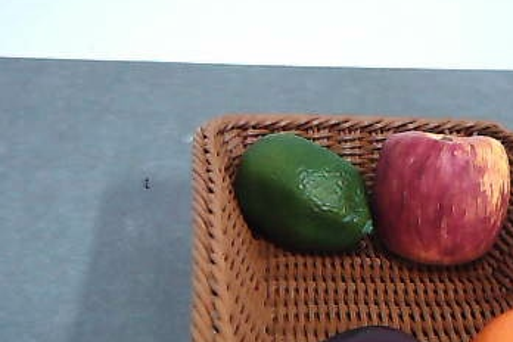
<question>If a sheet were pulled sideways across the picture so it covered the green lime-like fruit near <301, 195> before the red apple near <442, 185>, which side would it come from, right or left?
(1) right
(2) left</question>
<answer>(2)</answer>
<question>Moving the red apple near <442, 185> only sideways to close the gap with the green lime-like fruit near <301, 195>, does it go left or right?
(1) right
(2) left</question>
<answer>(2)</answer>
